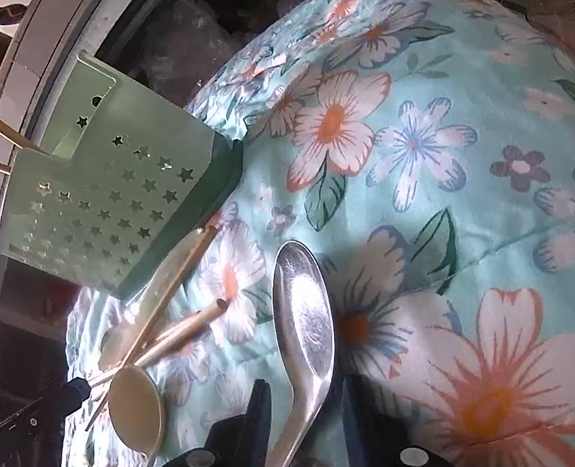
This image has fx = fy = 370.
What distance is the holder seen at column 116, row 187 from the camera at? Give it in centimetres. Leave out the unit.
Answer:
22.4
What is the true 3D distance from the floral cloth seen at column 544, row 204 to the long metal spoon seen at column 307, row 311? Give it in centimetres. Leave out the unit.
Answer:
9.1
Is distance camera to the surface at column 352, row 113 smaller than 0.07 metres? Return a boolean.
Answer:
false
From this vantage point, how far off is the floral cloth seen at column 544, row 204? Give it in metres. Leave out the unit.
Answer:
0.086
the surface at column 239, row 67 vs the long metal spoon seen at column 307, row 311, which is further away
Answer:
surface at column 239, row 67
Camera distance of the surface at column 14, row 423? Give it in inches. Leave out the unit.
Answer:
6.4
